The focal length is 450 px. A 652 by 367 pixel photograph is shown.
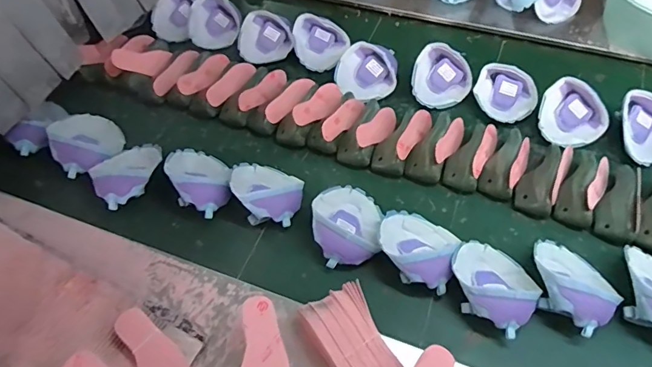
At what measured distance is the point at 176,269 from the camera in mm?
739

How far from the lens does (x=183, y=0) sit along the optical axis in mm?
1138

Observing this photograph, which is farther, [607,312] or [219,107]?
[219,107]

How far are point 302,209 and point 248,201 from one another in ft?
0.32

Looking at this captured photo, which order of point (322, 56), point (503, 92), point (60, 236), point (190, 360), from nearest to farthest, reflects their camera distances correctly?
point (190, 360) < point (60, 236) < point (503, 92) < point (322, 56)

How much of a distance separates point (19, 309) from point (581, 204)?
0.91m

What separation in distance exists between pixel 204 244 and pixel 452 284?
0.42 m

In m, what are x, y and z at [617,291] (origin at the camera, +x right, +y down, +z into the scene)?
(0.452, 0.167, 0.694)

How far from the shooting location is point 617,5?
39.54 inches

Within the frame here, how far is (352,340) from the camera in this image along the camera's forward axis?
1.995 feet

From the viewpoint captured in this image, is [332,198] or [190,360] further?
[332,198]

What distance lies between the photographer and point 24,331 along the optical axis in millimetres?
674

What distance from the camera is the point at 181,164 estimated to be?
2.744ft

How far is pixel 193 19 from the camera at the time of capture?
110.2 cm

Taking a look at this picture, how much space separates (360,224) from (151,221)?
37.2 cm

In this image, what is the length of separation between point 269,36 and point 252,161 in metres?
0.35

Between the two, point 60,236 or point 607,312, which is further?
point 60,236

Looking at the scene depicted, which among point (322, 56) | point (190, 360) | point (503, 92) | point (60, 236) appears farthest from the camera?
point (322, 56)

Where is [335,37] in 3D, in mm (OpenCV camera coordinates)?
(23, -346, 1072)

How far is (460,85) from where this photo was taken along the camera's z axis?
38.35 inches

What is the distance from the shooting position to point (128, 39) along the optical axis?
3.412ft

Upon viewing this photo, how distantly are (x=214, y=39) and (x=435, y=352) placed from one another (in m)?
0.90

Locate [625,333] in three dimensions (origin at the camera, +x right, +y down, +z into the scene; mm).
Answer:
(452, 227, 677)
